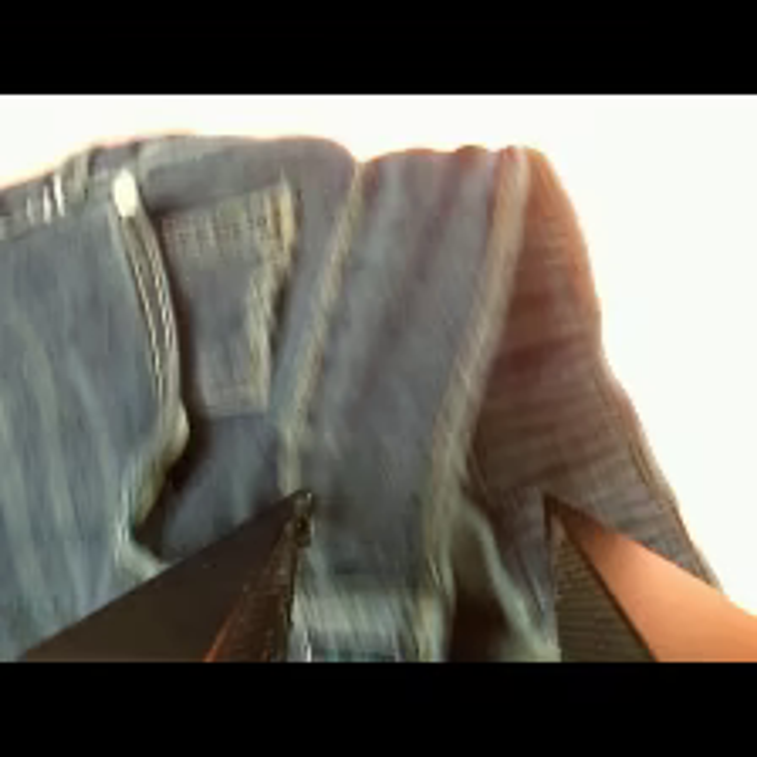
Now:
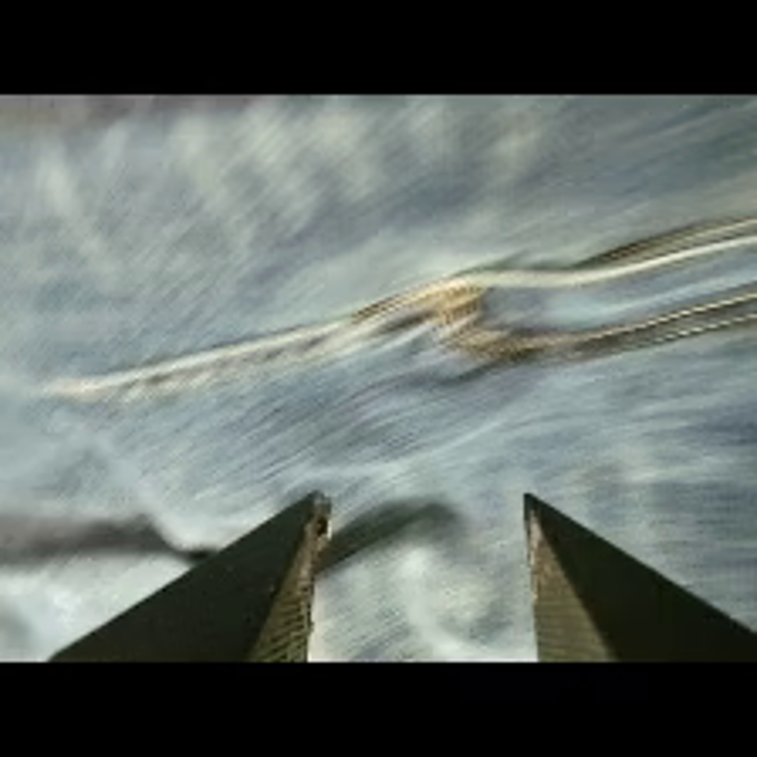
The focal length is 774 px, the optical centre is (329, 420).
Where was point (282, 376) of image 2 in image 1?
out of view
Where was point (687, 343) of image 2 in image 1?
out of view
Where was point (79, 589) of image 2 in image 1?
out of view
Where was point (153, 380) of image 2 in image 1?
out of view
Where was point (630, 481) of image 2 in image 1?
out of view
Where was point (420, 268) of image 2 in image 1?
out of view
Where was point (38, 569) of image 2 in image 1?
out of view
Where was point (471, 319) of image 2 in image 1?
out of view
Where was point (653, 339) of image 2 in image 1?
out of view
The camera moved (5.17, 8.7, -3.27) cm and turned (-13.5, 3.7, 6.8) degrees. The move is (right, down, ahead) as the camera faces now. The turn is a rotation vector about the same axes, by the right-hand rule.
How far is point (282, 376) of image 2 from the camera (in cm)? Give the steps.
Same point in image 1: out of view, so can't triangulate
Estimated depth: about 26.3 cm
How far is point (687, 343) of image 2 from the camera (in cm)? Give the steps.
Same point in image 1: out of view, so can't triangulate
Estimated depth: about 22.8 cm
